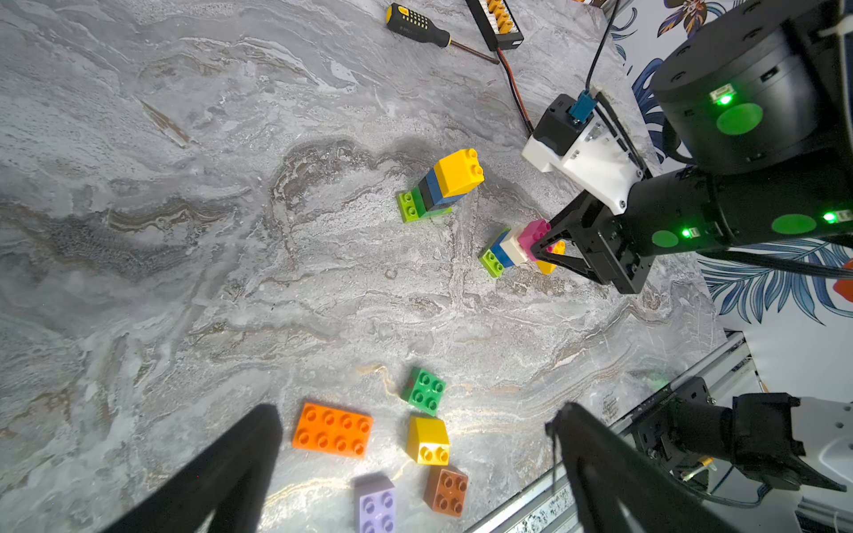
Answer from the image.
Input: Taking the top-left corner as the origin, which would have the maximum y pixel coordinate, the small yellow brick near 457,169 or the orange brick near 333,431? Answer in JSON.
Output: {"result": "the orange brick"}
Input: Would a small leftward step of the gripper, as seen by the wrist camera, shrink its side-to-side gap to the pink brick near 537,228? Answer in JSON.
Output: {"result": "no"}
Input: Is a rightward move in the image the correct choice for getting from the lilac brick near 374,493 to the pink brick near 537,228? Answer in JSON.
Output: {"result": "yes"}
